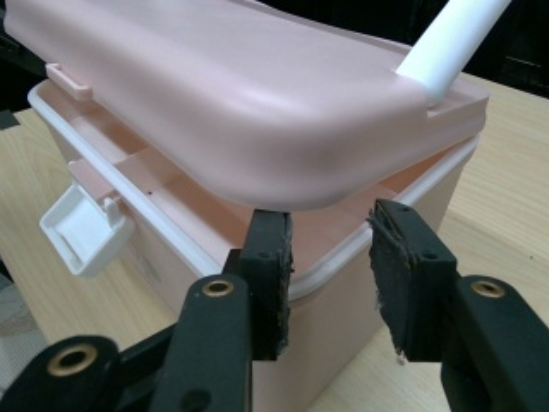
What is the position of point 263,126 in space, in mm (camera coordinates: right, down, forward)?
(-2, -18, 86)

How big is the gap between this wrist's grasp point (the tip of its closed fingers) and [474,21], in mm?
79

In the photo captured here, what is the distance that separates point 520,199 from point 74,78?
0.360m

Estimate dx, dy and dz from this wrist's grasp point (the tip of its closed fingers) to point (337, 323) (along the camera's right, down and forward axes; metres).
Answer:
(0.011, 0.046, 0.052)

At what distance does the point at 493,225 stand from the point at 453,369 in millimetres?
284

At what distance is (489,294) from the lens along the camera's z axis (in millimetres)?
65

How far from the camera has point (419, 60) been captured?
121mm

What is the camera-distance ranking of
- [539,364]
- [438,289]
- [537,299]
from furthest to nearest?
1. [537,299]
2. [438,289]
3. [539,364]

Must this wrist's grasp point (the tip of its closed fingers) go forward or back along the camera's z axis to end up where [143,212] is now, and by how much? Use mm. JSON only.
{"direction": "forward", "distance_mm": 19}

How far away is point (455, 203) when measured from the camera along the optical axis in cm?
32.9

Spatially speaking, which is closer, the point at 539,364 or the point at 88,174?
the point at 539,364

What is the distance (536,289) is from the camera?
0.259 m

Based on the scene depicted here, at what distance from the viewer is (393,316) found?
0.081 m

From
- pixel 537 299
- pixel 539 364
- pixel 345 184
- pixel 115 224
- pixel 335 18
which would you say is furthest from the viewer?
pixel 335 18

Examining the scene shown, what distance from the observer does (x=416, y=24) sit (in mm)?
1719

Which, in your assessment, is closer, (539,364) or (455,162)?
(539,364)

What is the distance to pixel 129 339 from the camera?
0.812 ft

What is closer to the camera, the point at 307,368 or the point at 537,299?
the point at 307,368

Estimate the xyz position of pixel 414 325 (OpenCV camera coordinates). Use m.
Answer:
(0.028, 0.024, 0.073)

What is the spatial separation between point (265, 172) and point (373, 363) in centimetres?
18.3

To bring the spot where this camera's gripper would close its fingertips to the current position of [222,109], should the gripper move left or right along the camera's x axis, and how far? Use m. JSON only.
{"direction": "left", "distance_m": 0.029}

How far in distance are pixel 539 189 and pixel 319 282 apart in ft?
1.131

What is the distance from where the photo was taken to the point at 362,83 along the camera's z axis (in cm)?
10.3

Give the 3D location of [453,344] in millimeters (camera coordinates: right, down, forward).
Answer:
(34, 26, 69)

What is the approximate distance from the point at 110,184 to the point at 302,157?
102 millimetres

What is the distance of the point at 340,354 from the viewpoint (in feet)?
0.651

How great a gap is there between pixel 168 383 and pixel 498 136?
1.519ft
